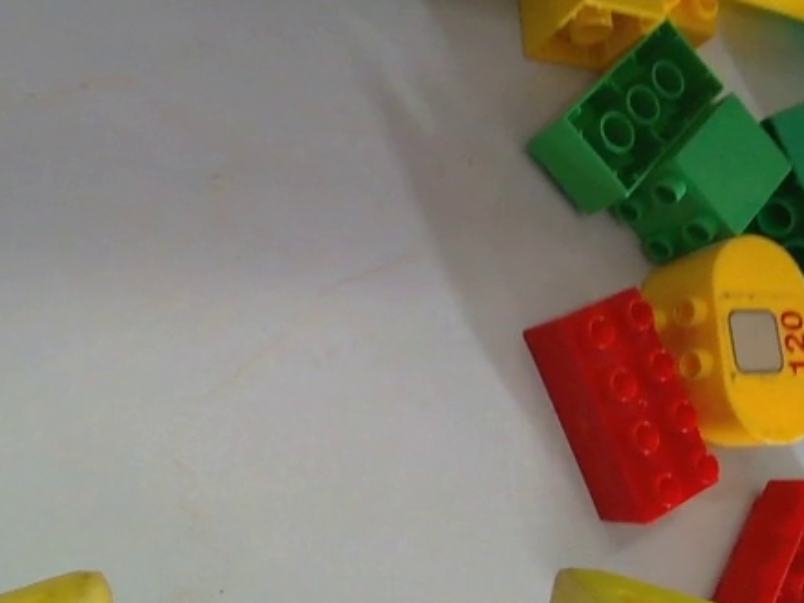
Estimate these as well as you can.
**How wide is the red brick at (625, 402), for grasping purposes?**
Probably around 3.7 centimeters.

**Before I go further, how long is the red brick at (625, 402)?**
Looks like 6.2 centimeters.

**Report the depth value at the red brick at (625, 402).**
Maybe 20.4 centimeters.

